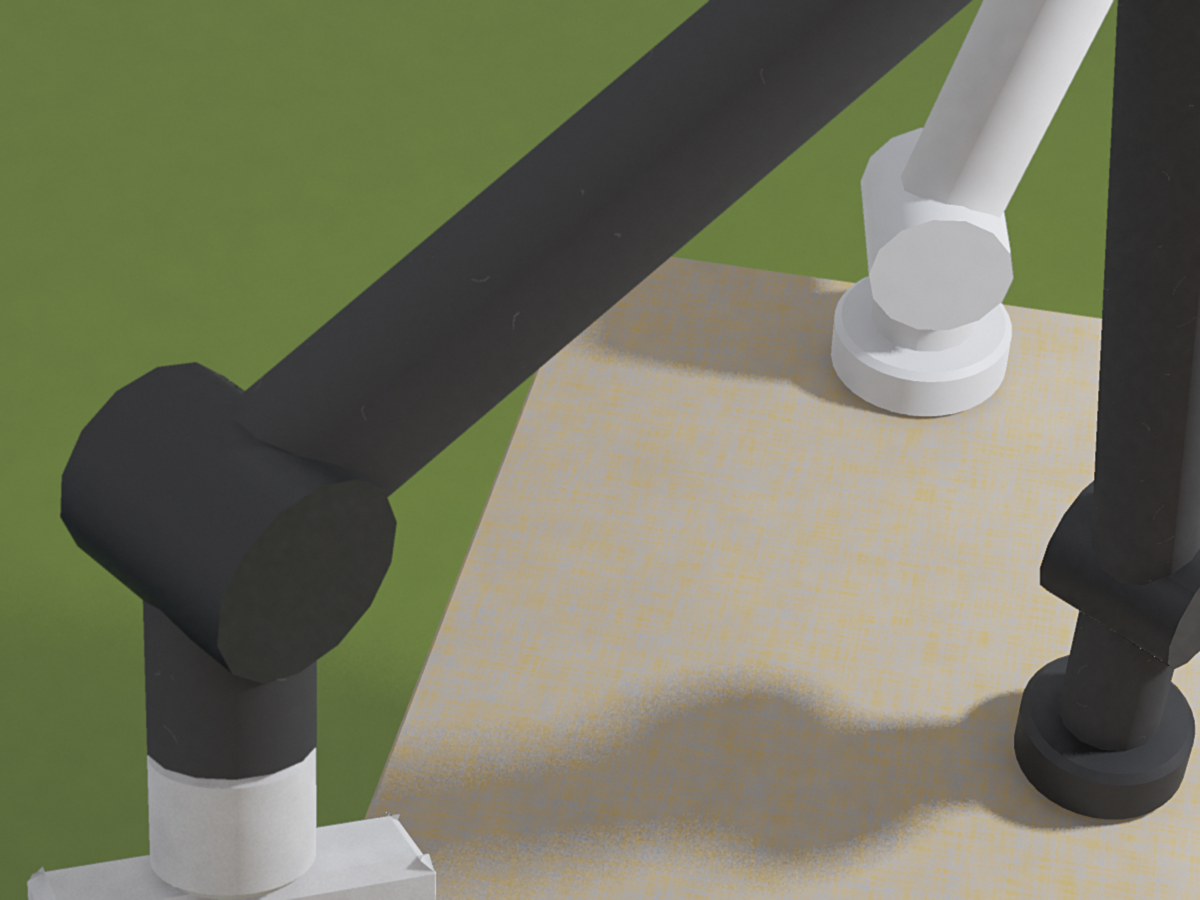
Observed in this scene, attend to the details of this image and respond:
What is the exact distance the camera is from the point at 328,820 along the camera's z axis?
77.40 inches

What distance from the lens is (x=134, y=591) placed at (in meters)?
0.631

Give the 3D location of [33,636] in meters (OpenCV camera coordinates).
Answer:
(-0.544, 0.179, 2.124)

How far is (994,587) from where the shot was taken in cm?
120.9

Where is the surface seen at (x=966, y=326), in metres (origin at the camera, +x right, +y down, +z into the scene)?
(0.215, -0.072, 1.297)

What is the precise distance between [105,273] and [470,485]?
0.552 metres

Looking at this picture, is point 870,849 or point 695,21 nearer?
point 695,21

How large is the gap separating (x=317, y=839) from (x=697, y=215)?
22.6 cm

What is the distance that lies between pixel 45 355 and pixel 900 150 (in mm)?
1390

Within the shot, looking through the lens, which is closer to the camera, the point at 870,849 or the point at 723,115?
the point at 723,115

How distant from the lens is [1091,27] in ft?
3.777

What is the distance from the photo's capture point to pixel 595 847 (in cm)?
108.4

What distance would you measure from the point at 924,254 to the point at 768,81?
0.622 metres

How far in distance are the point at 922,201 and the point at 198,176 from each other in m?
1.584

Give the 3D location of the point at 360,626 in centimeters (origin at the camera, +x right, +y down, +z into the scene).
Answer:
(-23.1, 17.0, 213.3)

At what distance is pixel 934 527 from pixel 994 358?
120 millimetres

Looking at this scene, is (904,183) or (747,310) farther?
(747,310)

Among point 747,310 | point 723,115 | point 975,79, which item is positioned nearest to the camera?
point 723,115

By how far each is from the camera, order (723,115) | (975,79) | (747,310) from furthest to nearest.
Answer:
1. (747,310)
2. (975,79)
3. (723,115)

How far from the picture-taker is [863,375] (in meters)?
1.303

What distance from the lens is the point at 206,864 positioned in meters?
0.642

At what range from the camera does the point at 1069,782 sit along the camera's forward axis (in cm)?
108.1

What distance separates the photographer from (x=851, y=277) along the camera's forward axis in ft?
8.259
